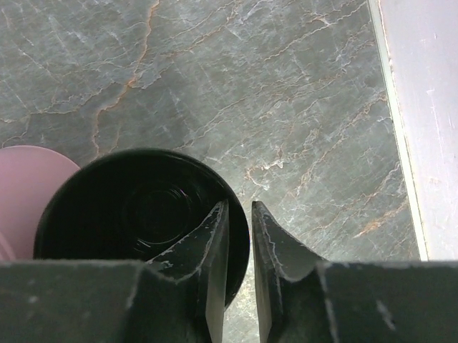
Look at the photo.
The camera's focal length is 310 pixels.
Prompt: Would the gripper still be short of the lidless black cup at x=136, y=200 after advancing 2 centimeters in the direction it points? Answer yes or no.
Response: yes

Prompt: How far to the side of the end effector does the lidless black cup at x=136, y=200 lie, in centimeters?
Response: Best guess: 7.2 centimeters left.

